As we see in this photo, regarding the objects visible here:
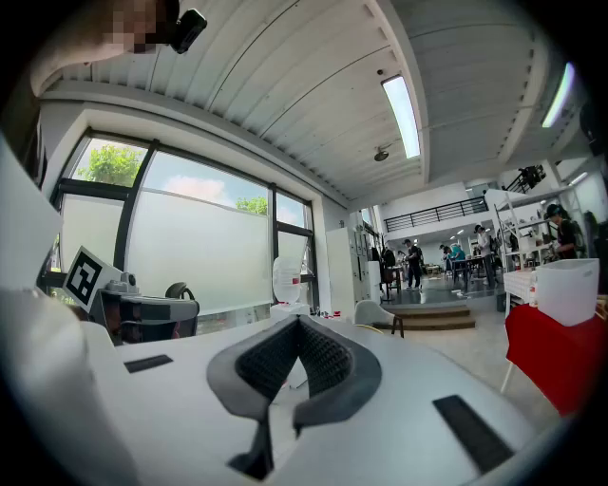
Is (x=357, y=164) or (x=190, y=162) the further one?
(x=357, y=164)

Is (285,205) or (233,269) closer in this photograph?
(233,269)

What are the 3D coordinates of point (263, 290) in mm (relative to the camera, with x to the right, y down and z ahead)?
(-502, 607, 1864)

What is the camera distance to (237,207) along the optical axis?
1.761 m

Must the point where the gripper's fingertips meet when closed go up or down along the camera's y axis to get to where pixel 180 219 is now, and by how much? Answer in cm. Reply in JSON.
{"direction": "up", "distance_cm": 33.2}

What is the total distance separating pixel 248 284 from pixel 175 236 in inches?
39.40

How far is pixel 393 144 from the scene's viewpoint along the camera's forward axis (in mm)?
1656

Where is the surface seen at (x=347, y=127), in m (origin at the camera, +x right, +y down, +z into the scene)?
(0.588, -1.503, 1.461)

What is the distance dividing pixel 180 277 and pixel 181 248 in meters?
0.300

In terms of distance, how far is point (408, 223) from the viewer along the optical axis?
15.452 ft

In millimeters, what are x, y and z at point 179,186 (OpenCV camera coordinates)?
(-1348, -664, 1239)

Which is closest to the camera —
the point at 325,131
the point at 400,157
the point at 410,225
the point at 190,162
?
the point at 190,162

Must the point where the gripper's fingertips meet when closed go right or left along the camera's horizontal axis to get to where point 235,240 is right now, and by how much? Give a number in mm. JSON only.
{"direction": "left", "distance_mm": 800}

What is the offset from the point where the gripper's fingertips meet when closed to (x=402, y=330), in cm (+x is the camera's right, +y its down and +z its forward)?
(101.1, 78.4, 101.3)

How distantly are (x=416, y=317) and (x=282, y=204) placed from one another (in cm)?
318.3

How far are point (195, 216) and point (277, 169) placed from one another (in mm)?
1265

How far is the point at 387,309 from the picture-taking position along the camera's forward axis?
262.6 cm

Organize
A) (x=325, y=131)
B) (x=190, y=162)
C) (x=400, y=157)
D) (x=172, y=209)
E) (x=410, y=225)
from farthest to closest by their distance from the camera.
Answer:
(x=410, y=225)
(x=400, y=157)
(x=325, y=131)
(x=190, y=162)
(x=172, y=209)

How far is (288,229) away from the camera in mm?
2268

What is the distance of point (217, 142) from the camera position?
127.1cm

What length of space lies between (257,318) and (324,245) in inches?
62.45

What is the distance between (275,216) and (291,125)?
1.242 metres

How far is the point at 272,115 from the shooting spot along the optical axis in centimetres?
127.5

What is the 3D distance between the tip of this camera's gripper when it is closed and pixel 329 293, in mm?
2418

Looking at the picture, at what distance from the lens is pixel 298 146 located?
1.786 meters

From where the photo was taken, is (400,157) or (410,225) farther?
(410,225)

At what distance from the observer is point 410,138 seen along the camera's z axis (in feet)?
3.776
